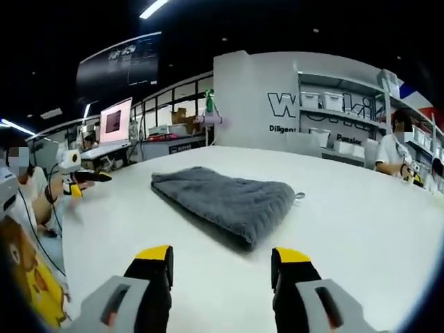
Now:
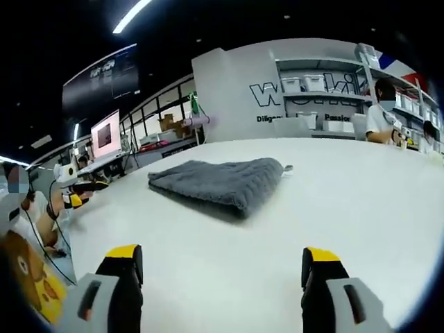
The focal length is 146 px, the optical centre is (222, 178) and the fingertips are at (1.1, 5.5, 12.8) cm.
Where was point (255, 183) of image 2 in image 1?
[266, 214]
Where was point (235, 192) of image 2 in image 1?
[246, 223]
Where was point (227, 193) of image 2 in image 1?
[237, 223]
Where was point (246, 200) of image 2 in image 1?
[256, 233]
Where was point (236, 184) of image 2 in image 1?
[248, 213]
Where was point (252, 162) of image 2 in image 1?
[265, 184]
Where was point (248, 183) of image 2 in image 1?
[260, 213]
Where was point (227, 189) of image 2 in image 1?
[238, 217]
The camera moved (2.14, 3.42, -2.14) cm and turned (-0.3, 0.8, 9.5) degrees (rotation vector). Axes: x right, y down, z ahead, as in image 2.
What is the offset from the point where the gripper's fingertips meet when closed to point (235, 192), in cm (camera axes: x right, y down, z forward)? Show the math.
Match in image 1: (246, 223)
Lens distortion: small
Without the rotation = (246, 223) rotated by (0.3, -0.8, -9.5) degrees = (251, 218)
Disparity in y = 218 − 192 = 26 px
Pixels from centre = 218 − 178 = 40 px
Depth = (focal length × move down − pixels from centre × move ahead) / disparity = (146 × 3.42 − 40 × (-2.14)) / 26 = (499.32 − (-85.6)) / 26 = 584.92 / 26 = 22.5 cm
Right of the camera = (x − centre x) × depth / focal length = (235 − 222) × 22.5 / 146 = 2.0 cm
Down from the camera = (y − centre y) × depth / focal length = (192 − 178) × 22.5 / 146 = 2.2 cm
Offset = (right, down, depth) − fingertips = (2.0, 2.2, 22.5) − (1.1, 5.5, 12.8) = (0.9, -3.3, 9.7) cm
Between the fingers? no
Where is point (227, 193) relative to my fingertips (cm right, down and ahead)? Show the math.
Match in image 1: (237, 223)
Lens distortion: small
Without the rotation = (237, 223) rotated by (0.3, -0.8, -9.5) degrees = (242, 219)
Disparity in y = 219 − 193 = 26 px
Pixels from centre = 219 − 178 = 41 px
Depth = (focal length × move down − pixels from centre × move ahead) / disparity = (146 × 3.42 − 41 × (-2.14)) / 26 = (499.32 − (-87.74)) / 26 = 587.06 / 26 = 22.6 cm
Right of the camera = (x − centre x) × depth / focal length = (227 − 222) × 22.6 / 146 = 0.8 cm
Down from the camera = (y − centre y) × depth / focal length = (193 − 178) × 22.6 / 146 = 2.3 cm
Offset = (right, down, depth) − fingertips = (0.8, 2.3, 22.6) − (1.1, 5.5, 12.8) = (-0.3, -3.2, 9.8) cm
Between the fingers? no
